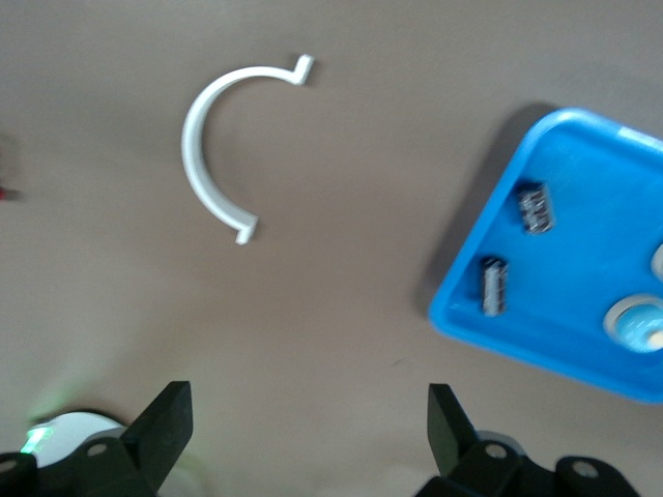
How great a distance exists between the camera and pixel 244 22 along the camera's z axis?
1.190 feet

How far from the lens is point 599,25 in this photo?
34.5 centimetres

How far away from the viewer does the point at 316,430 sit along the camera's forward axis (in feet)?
1.942

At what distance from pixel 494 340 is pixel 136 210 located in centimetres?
43.8

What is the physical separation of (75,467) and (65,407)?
2.114ft

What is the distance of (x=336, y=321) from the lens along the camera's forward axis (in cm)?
50.2

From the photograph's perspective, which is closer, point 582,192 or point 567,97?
point 567,97

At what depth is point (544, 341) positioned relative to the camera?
0.481 metres

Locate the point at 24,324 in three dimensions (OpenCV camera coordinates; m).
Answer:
(-0.423, 0.098, 0.542)

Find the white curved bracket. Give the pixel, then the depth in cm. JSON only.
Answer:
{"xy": [194, 143], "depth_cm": 39.9}

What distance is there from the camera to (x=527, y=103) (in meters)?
0.376

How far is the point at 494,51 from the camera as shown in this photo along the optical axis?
1.177ft

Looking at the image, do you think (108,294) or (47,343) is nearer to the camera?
(108,294)

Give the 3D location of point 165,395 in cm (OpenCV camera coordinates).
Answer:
(-5.8, 4.9, 13.7)

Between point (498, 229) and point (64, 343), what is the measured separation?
58.3cm

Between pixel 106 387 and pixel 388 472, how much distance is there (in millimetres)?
446

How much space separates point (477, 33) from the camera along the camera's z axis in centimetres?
35.4

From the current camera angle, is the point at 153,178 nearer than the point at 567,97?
No
